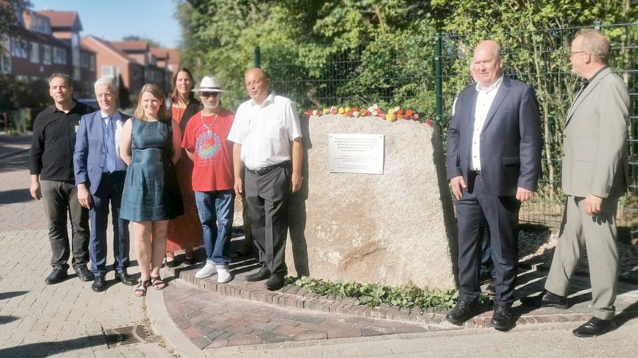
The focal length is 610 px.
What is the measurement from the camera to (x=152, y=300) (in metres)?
5.41

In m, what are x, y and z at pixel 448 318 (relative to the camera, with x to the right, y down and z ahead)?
(0.97, 1.04, 4.56)

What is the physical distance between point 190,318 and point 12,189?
9.48 meters

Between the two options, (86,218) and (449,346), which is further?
(86,218)

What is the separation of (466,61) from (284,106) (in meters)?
2.57

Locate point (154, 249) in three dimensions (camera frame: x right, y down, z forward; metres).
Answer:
(-1.56, 0.67, 5.81)

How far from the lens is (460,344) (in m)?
4.29

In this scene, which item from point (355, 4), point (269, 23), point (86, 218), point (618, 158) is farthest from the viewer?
point (269, 23)

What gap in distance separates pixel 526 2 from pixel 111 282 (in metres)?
7.33

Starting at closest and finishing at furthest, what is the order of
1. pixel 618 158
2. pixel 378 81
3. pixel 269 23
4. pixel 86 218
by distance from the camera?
pixel 618 158, pixel 86 218, pixel 378 81, pixel 269 23

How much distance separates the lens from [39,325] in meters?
4.92

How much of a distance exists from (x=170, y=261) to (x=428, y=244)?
284cm

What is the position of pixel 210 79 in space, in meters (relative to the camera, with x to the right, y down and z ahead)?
(-1.05, -0.96, 5.92)

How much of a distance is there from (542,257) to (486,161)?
248 cm

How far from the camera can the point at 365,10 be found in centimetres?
1430

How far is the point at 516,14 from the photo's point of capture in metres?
9.34

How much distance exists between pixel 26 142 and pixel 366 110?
922 inches

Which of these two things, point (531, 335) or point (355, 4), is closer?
point (531, 335)

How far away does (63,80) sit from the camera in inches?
235

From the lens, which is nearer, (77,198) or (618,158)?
(618,158)

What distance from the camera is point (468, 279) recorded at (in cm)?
466

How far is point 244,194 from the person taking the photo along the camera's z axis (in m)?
5.87

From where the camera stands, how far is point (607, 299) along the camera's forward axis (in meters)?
4.40
